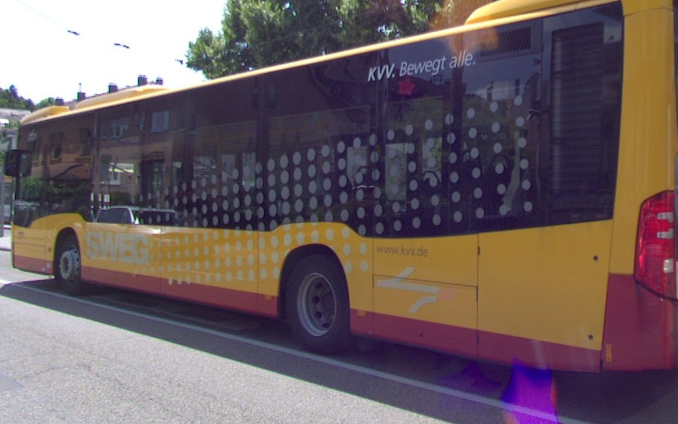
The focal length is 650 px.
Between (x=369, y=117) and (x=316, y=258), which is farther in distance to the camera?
(x=369, y=117)

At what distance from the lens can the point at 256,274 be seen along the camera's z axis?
6907 millimetres

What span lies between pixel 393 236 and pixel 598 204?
1.84 metres

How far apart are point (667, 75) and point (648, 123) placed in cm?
31

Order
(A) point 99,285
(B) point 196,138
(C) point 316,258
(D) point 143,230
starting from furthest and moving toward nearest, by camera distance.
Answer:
(B) point 196,138 → (A) point 99,285 → (D) point 143,230 → (C) point 316,258

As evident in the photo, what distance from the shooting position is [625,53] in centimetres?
394

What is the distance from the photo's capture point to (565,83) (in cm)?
441

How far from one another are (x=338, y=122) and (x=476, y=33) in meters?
4.18

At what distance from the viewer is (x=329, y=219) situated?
6.06 m

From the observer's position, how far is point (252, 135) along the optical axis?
8.66 m

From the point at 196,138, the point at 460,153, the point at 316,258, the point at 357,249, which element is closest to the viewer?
the point at 460,153

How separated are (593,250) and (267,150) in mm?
7329

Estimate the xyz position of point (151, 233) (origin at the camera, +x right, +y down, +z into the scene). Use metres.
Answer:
(-2.31, 0.25, 8.58)

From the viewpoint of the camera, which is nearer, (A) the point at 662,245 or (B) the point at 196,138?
(A) the point at 662,245

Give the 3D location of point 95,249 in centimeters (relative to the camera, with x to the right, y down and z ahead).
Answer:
(-342, 50, 983)

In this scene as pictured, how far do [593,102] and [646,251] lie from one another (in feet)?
3.48

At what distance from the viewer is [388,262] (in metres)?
5.50

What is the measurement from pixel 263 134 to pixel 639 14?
22.8 ft

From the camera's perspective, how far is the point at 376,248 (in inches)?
222

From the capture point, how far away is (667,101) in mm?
3822

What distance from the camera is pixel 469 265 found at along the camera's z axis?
16.0ft

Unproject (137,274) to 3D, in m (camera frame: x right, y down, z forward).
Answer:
(-2.56, 0.77, 8.87)

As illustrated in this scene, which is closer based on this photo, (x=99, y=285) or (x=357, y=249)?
(x=357, y=249)
